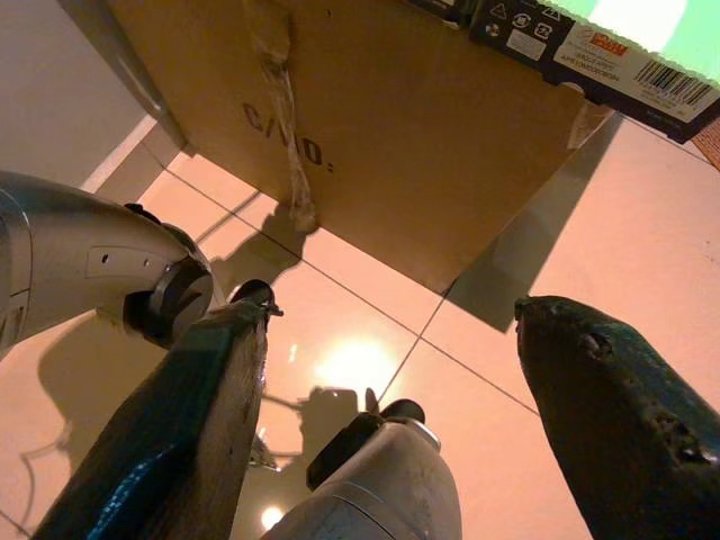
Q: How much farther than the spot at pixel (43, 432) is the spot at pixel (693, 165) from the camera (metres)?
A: 0.115
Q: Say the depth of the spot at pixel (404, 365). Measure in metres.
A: 0.696
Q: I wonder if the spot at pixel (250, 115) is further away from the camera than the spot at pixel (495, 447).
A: Nope.
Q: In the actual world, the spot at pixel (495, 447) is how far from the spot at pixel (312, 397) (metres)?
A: 0.282
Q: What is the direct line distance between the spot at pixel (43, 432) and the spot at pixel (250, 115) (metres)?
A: 0.545
